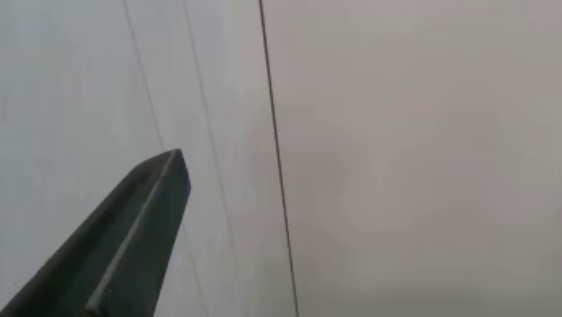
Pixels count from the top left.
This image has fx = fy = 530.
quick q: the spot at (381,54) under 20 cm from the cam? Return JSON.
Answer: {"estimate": false}
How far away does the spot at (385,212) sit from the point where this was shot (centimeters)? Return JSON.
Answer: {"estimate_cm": 60.1}
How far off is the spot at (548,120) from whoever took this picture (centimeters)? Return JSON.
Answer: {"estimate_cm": 50.3}
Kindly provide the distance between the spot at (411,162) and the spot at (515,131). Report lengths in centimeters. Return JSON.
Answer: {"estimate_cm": 11.2}
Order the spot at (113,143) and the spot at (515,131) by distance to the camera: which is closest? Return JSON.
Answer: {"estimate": "spot at (113,143)"}
